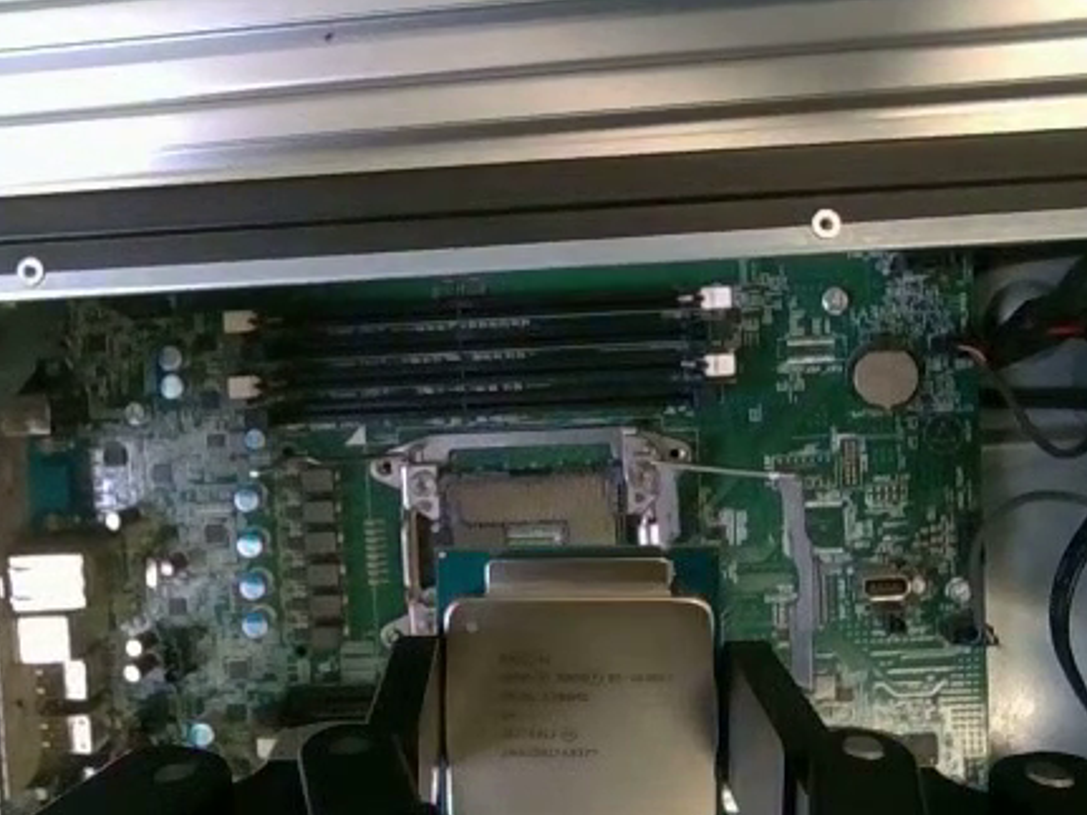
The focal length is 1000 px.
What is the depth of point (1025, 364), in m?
0.333
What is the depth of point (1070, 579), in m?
0.271
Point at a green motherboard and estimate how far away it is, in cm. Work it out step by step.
Location: (798, 402)
Opposite edges: (121, 539), (975, 516)
Span in pixels = √((975 − 121)² + (539 − 516)²) = 854 px
Physical span ≈ 28.2 cm
Distance = focal length × physical span ÷ span in pixels = 1000 × 28.2 ÷ 854 = 33.0 cm
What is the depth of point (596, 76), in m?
0.346
